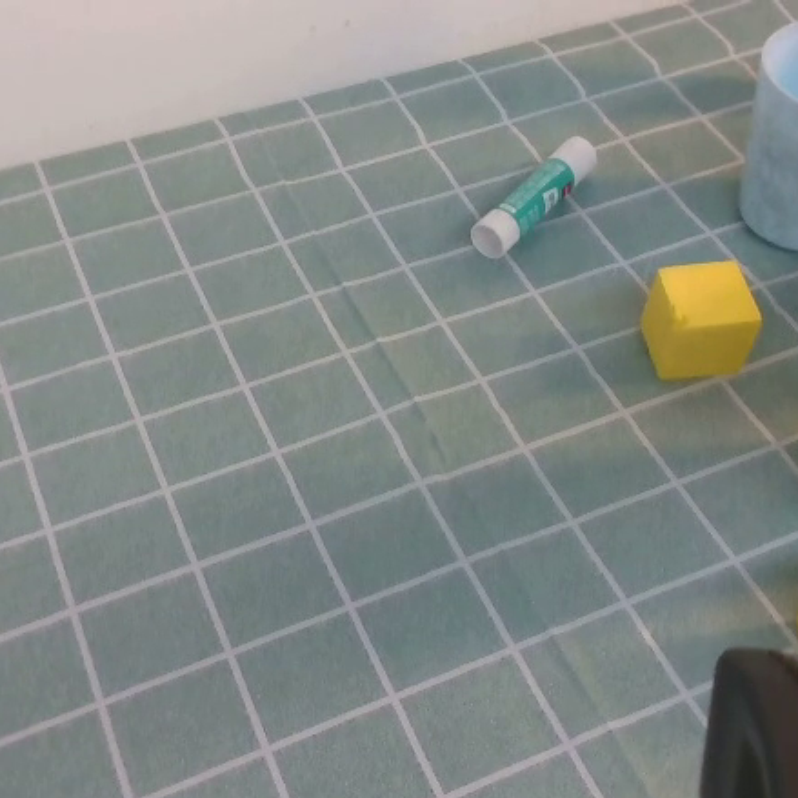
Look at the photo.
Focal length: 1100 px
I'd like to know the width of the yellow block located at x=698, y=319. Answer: Just about 5.1 centimetres.
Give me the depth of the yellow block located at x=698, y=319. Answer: 45.4 centimetres or so.
